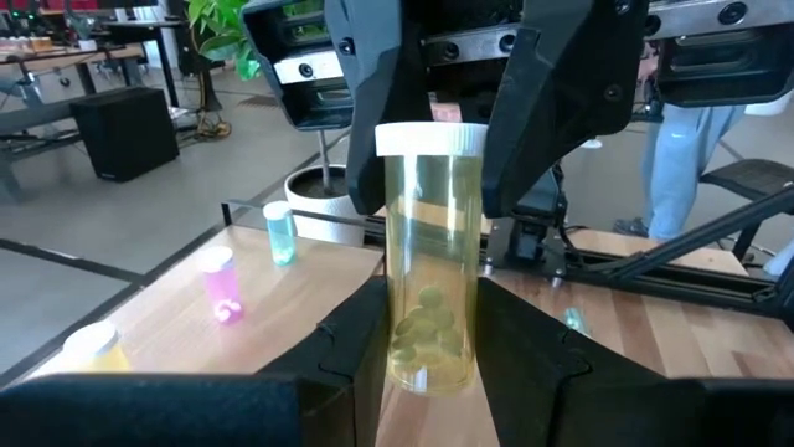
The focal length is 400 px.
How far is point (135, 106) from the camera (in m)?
2.921
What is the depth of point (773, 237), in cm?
185.2
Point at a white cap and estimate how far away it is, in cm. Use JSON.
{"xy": [403, 138], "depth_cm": 8.9}
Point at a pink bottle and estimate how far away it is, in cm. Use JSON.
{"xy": [216, 262], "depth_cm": 32.0}
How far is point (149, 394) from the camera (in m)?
0.034
